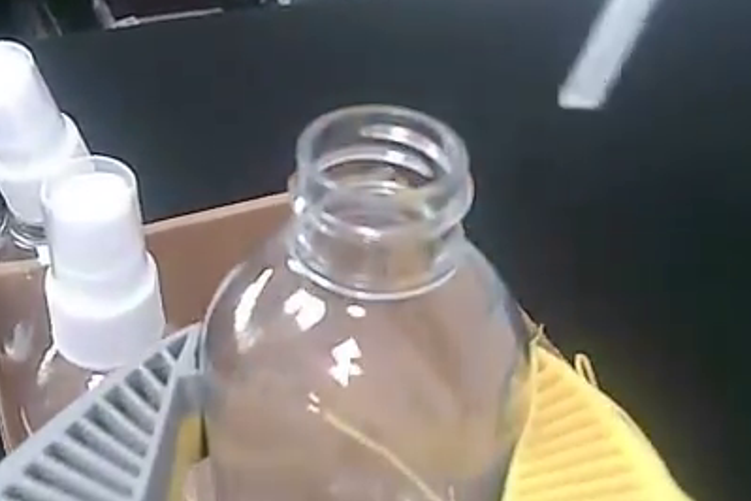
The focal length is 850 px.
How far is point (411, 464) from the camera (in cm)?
10.0
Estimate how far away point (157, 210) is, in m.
0.377
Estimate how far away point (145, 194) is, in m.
0.384
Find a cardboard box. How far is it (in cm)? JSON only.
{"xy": [194, 249], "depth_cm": 31.6}
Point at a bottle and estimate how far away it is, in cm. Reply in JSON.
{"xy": [102, 277], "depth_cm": 16.9}
